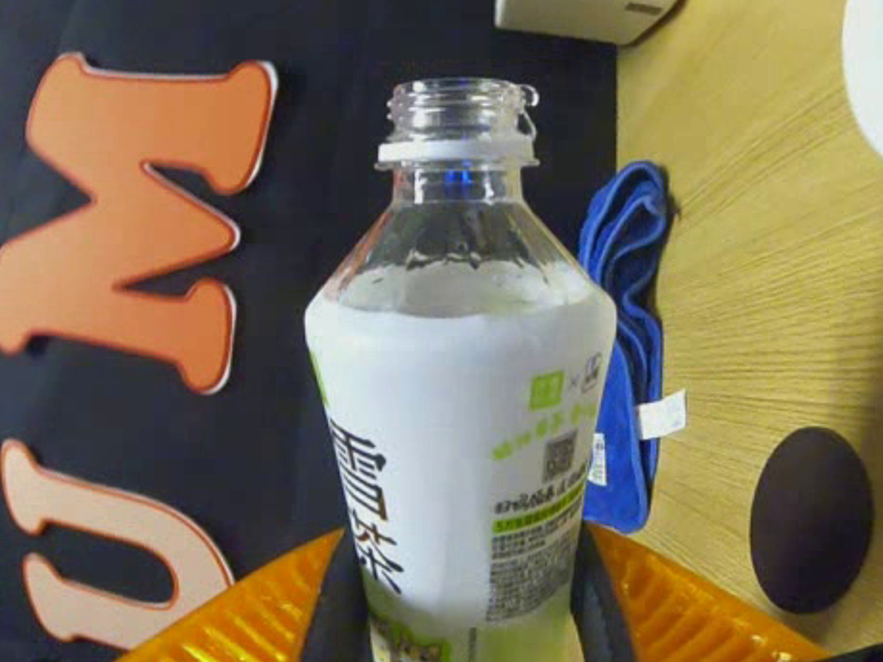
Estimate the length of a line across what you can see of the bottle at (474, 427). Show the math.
True span ~ 4.2 cm
Edge pixels: (329, 427), (592, 427)
Span in pixels = 592 - 329 = 263 px
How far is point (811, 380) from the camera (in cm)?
22.7
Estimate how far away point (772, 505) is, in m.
0.23
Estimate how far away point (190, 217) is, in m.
0.53
